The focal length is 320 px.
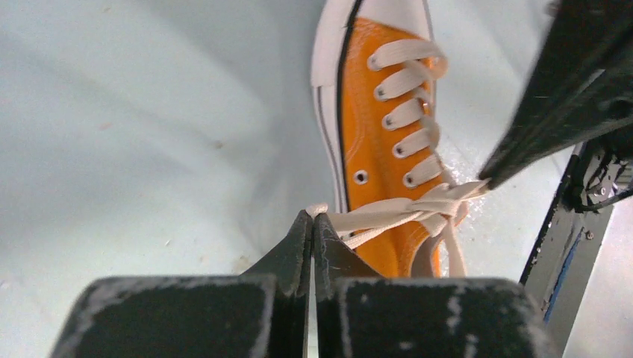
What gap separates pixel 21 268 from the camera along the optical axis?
139 mm

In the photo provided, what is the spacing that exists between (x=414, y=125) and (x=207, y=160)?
0.382 ft

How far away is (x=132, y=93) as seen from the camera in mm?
158

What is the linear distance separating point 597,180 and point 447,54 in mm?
279

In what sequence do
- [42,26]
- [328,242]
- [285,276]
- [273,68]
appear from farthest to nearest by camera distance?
[273,68] → [42,26] → [328,242] → [285,276]

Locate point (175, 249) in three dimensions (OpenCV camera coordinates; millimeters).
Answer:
(-76, 37, 169)

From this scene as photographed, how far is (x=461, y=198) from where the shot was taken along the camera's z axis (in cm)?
16.7

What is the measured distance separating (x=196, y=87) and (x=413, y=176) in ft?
0.42

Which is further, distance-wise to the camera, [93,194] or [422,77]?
[422,77]

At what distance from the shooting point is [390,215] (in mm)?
158

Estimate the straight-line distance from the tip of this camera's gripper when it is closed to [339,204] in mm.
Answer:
67

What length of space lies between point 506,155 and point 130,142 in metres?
0.19

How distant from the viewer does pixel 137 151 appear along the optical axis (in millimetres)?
159

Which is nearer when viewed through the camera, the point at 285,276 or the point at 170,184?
the point at 285,276

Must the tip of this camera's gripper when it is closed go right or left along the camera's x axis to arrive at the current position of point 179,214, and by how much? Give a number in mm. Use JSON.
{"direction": "left", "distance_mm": 72}

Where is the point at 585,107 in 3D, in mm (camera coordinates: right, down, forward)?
(103, -28, 123)

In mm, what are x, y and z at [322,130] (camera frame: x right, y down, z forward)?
(2, -32, 206)

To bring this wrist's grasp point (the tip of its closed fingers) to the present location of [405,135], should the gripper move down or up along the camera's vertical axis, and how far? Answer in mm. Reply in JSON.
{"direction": "up", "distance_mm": 43}

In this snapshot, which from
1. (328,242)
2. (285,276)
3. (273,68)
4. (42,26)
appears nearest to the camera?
(285,276)

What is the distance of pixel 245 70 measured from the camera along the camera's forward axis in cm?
18.5

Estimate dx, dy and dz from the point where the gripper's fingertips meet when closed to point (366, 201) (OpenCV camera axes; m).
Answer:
(0.030, -0.006, 0.035)

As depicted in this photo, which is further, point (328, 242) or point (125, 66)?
point (125, 66)

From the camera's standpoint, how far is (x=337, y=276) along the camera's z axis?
0.08 meters

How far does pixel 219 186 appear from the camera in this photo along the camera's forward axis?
7.08 inches

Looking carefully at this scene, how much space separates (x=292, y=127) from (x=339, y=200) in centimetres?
5.7

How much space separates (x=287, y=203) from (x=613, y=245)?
1.614ft

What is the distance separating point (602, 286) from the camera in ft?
1.39
